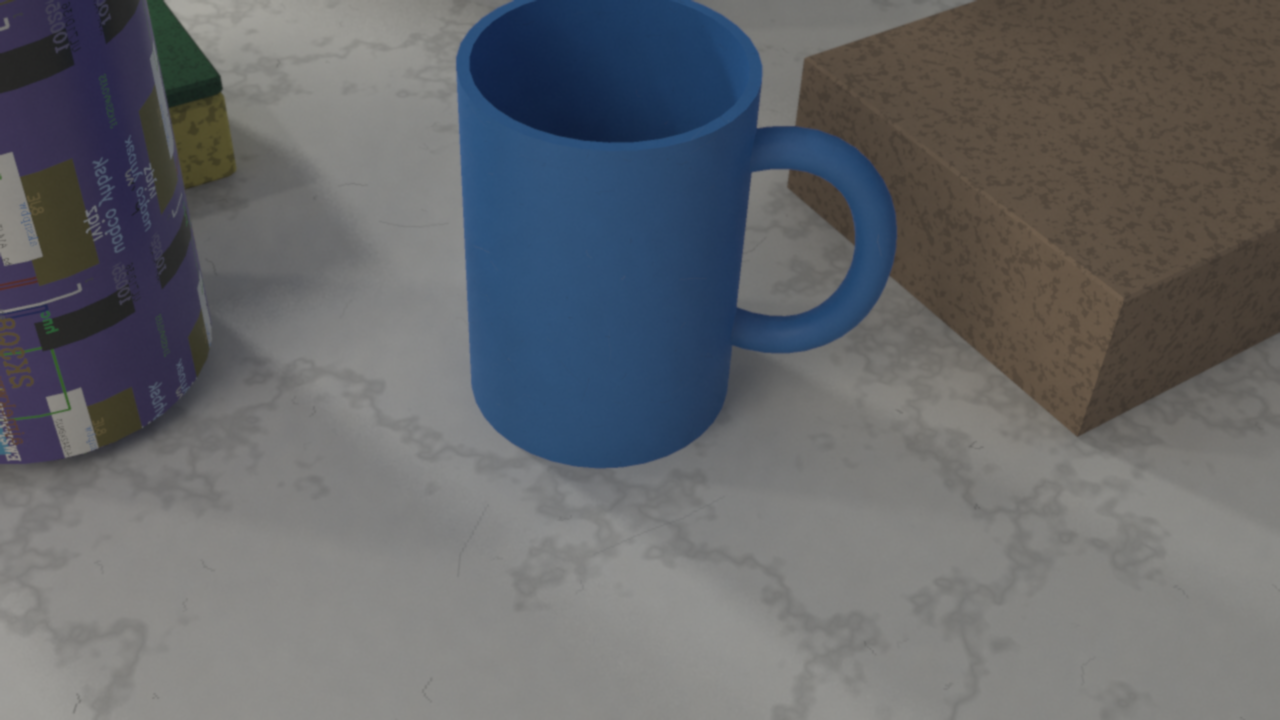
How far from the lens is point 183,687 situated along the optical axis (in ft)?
1.092

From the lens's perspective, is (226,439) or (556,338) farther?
(226,439)

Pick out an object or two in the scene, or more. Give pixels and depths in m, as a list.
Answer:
- mug (628, 224): 0.333 m

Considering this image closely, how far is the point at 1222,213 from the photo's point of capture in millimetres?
395

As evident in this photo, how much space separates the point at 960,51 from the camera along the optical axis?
0.448m

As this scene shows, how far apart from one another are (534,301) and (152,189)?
9.2 cm

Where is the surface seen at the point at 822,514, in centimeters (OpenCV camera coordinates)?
(4.5, 3.8, 37.7)

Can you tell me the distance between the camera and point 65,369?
0.356m

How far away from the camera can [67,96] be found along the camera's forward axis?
12.47 inches

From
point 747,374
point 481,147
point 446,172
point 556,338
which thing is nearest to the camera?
point 481,147

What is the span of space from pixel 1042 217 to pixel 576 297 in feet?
0.419

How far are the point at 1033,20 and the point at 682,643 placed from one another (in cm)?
23.2

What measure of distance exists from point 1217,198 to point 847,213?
104 mm

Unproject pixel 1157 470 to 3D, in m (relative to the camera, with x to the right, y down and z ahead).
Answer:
(0.134, 0.029, 0.393)

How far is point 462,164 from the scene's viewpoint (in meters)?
0.353

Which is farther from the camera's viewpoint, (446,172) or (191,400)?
(446,172)

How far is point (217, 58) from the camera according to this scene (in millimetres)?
517

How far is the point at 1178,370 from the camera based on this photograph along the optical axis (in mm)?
410
